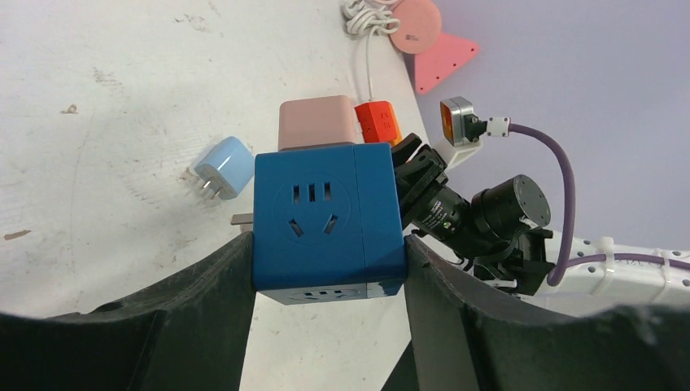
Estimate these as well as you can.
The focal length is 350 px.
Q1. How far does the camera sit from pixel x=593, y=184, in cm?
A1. 70.9

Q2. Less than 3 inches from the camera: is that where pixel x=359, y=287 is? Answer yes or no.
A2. no

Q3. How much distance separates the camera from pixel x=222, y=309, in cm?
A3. 10.3

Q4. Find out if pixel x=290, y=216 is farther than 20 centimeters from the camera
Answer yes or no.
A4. no

